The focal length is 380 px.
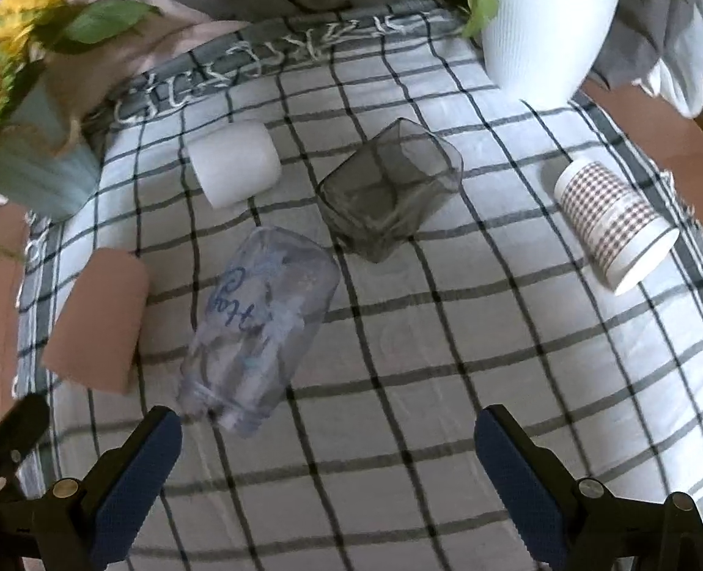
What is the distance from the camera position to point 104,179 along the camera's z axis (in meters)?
0.368

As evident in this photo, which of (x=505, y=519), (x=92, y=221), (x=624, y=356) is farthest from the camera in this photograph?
(x=92, y=221)

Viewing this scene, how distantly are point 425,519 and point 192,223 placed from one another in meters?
0.305

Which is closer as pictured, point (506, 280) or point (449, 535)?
point (449, 535)

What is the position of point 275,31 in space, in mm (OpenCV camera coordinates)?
(-86, -310, 375)

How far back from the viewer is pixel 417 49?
1.262 ft

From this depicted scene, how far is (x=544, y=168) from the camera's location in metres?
0.299

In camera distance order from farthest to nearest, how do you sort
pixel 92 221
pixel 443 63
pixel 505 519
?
1. pixel 443 63
2. pixel 92 221
3. pixel 505 519

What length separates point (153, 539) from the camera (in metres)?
0.209

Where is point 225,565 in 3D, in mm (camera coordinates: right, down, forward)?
(-86, 197, 199)

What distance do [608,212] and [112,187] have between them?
479 millimetres

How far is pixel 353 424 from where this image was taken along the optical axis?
9.24 inches

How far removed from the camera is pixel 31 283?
0.323m

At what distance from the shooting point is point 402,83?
36.1 centimetres

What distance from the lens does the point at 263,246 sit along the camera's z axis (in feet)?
0.708

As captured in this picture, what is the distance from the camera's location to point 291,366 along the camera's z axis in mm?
216

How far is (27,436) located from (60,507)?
0.079 metres

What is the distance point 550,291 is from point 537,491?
218 mm

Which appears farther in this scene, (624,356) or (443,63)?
(443,63)

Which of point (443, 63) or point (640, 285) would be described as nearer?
point (640, 285)

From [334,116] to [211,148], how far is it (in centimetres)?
13.9

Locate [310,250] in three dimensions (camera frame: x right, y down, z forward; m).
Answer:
(-0.024, -0.021, 0.219)

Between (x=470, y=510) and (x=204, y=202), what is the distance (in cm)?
33.2
